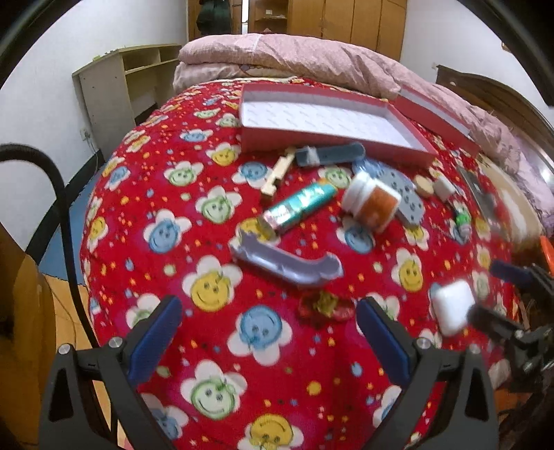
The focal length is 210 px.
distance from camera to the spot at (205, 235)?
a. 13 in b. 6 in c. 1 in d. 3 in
b
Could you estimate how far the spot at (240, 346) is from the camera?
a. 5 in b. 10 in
a
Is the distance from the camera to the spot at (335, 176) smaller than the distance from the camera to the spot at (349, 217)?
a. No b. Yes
a
